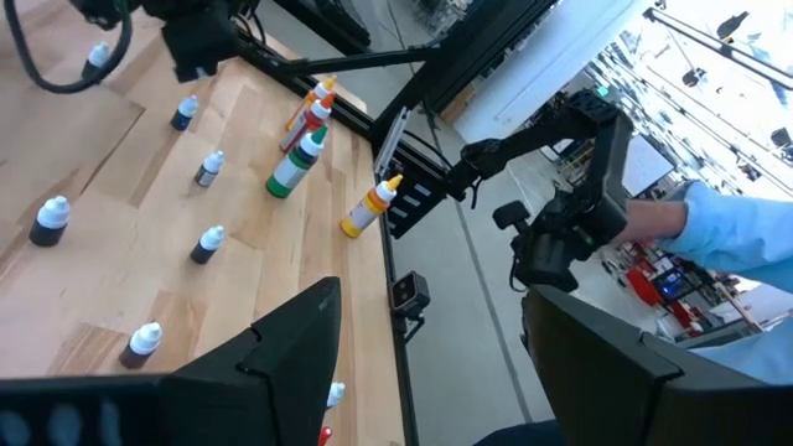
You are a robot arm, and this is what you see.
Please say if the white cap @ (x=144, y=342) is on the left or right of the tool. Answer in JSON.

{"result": "left"}

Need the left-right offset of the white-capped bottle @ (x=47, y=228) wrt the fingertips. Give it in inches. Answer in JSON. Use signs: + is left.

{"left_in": 10.6}

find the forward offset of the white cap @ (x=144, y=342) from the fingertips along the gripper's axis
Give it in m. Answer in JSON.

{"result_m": 0.136}

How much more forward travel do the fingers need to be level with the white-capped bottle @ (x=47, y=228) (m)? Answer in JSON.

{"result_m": 0.177}

